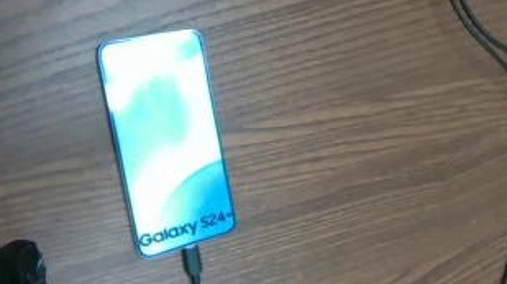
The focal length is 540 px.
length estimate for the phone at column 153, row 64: 15.7 cm
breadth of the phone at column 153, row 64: 7.4 cm
